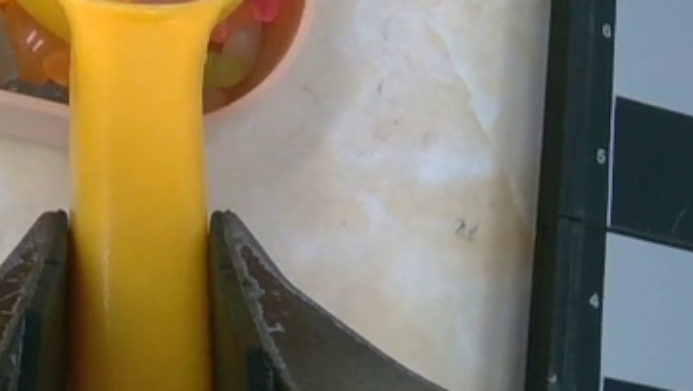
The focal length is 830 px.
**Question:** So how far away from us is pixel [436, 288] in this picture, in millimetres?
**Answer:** 231

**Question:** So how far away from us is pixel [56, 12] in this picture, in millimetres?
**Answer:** 140

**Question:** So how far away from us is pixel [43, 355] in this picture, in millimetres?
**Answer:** 90

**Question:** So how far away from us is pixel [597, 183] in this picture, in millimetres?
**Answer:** 231

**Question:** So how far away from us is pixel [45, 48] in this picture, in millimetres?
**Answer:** 173

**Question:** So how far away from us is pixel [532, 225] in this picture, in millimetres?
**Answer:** 246

